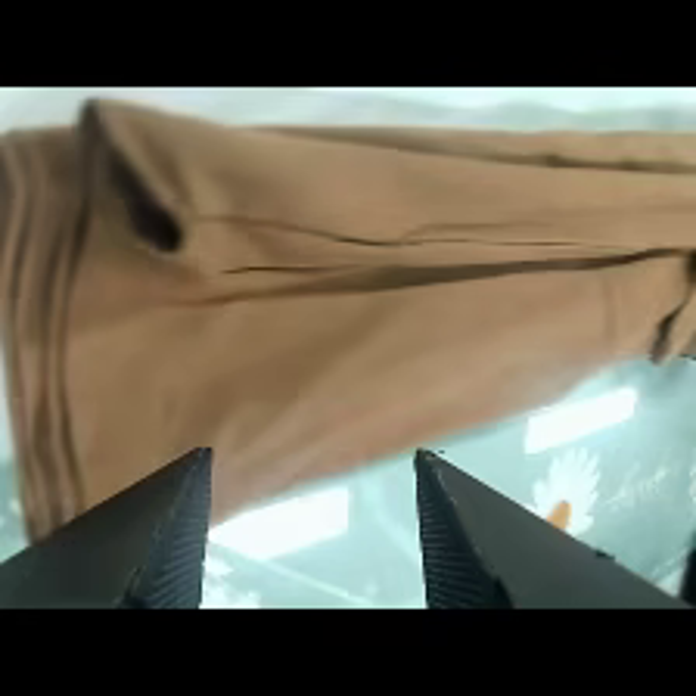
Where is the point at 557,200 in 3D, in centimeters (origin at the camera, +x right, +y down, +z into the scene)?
(12.3, -8.4, 39.2)

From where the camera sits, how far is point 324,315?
0.989 feet

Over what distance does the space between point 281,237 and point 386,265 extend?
0.207 ft

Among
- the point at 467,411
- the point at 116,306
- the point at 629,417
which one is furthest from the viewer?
the point at 629,417

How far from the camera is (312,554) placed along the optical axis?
336 mm

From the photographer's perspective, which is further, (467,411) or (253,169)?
(467,411)

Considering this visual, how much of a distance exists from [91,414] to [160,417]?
0.03 metres

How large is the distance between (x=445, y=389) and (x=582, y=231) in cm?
13.0

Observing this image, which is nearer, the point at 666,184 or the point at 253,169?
the point at 253,169

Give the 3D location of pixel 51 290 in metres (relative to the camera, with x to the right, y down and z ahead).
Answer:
(-0.080, -0.020, 0.218)

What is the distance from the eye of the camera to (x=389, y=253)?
315 millimetres

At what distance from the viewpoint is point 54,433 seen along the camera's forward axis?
0.23 meters

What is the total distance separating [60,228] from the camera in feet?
0.70

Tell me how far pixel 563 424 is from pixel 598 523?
126mm

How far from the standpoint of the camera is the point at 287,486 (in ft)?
1.02

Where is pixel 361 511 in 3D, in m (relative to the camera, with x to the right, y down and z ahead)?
(0.018, 0.071, 0.352)

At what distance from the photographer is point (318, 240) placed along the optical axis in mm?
282

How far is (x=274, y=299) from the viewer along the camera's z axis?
11.05 inches

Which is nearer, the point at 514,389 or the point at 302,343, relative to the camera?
the point at 302,343

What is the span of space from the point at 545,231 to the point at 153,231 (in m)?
0.23

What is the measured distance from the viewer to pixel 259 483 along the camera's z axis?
30.1cm

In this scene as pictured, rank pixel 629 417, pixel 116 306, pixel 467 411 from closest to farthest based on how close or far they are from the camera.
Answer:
pixel 116 306 < pixel 467 411 < pixel 629 417

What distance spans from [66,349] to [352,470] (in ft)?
0.51
